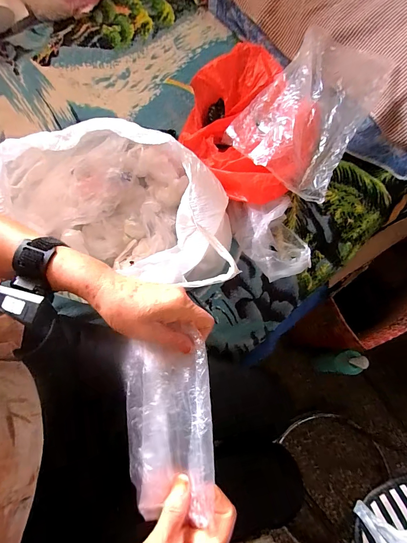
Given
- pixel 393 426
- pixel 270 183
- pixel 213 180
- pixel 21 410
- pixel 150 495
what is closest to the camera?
pixel 150 495

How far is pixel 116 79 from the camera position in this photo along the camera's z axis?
2.175 ft

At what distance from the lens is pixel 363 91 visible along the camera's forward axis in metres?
0.535

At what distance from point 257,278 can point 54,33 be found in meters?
0.742

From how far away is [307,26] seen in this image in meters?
0.587

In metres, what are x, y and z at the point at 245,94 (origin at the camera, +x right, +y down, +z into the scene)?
(0.081, -0.346, 0.572)

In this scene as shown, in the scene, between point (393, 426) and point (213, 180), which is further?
point (393, 426)

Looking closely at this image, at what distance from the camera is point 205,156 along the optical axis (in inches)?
23.66

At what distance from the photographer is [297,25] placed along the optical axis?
594mm

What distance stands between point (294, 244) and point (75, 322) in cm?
41.6

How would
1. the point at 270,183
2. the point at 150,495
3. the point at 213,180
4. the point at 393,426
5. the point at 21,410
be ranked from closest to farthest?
the point at 150,495 < the point at 21,410 < the point at 213,180 < the point at 270,183 < the point at 393,426

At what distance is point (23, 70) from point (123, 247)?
0.499 meters

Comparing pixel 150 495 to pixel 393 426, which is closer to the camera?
pixel 150 495

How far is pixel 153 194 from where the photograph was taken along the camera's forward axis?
1.859ft

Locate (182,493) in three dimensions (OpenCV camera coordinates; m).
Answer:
(-0.020, 0.215, 0.282)

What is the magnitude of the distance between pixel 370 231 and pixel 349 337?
22.9cm

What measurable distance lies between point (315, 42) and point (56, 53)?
0.572 meters

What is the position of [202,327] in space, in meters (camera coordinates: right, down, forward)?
(-0.001, 0.063, 0.326)

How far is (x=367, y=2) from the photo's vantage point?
0.546 metres

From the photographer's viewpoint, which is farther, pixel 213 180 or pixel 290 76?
pixel 290 76

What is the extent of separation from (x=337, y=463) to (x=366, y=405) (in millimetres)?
197

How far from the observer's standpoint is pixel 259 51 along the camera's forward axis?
0.549 meters

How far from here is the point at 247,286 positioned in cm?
54.9
